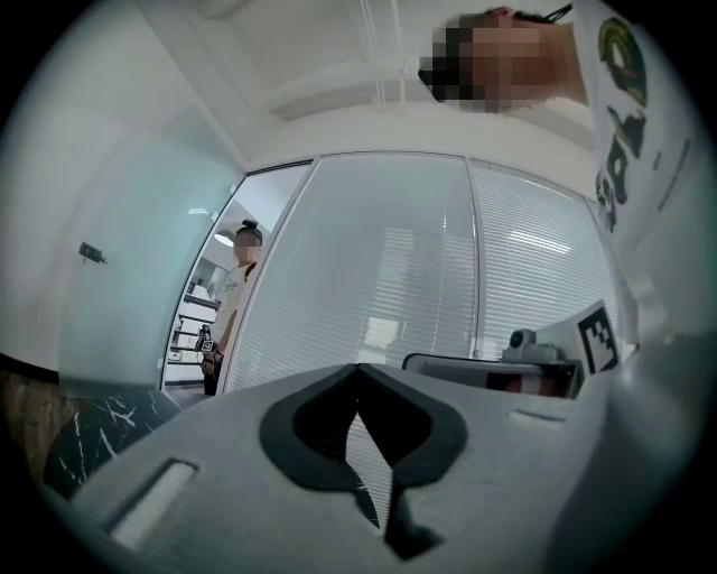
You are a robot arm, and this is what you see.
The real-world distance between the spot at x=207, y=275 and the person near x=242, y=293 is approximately 46 inches.
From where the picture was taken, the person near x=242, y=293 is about 35 inches away.
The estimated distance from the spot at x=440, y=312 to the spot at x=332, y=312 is 18 inches.
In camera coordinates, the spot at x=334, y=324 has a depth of 28 inches.
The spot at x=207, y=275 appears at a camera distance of 60 inches.
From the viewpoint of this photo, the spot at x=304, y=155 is 51 inches away.
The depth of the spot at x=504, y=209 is 29 inches.
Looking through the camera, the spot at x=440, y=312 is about 26 inches away.
